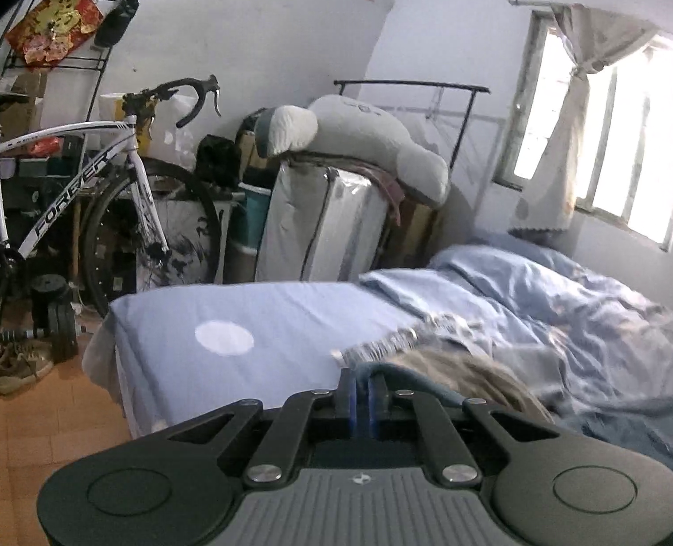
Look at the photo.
What's the distance to the point at <382, 246> from the camera position (metres)?

1.37 metres, roughly.

how far away is the point at <451, 296> from the camera in this shot
Give it in metres.

Somewhere near 0.91 metres.

How much distance lies between the point at <330, 423> and the point at <242, 76>, point to point (metres)?

The distance is about 1.94 metres.

the depth at the point at <407, 71> (metres)?

Estimated at 1.80 metres.

Camera distance of the point at <446, 26> (metres)?

The point at <446, 26> sits about 1.59 metres away.

Pick the nearer of the point at <249, 111> and the point at <330, 423>.

The point at <330, 423> is closest.

Where along the depth axis is the point at <242, 76>, counting from the camera (metres)?

1.56 metres.

